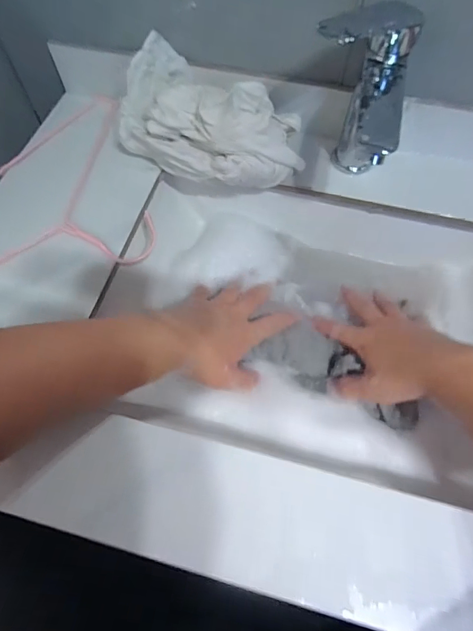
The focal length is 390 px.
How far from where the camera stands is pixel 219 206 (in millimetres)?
523

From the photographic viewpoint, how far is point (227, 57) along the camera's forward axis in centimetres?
46.9

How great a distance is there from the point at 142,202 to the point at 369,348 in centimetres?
30.2

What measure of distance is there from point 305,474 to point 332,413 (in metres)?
0.11

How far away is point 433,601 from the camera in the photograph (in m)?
0.27

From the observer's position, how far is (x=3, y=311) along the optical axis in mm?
391

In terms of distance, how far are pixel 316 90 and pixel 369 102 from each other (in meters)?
0.11

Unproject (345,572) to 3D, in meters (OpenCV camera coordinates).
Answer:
(0.079, 0.187, 0.281)

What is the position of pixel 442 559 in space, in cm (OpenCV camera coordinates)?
(15.3, 18.1, 28.6)

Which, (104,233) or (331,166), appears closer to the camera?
(104,233)

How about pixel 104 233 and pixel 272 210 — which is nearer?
pixel 104 233

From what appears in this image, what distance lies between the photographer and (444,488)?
360 mm

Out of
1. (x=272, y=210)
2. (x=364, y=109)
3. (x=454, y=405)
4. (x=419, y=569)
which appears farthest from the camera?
(x=272, y=210)

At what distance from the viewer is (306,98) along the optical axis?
0.46 m

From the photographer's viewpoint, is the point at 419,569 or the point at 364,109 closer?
the point at 419,569

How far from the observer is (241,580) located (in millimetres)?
280

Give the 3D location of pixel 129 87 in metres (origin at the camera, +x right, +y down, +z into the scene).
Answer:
(-0.120, -0.257, 0.436)

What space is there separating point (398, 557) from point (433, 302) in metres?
0.30

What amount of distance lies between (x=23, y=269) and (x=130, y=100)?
0.22m

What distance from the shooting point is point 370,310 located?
44.3 centimetres

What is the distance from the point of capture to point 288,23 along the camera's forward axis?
0.45 m

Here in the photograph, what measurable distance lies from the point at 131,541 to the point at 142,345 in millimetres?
144

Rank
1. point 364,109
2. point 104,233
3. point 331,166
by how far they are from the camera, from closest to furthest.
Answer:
point 364,109, point 104,233, point 331,166
